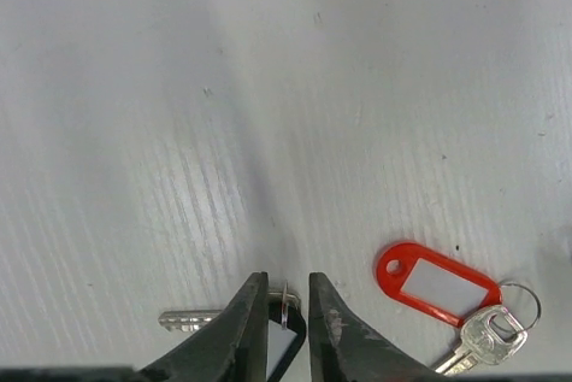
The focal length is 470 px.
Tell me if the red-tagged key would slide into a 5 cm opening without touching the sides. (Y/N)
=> Y
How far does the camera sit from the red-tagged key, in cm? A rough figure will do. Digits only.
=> 17
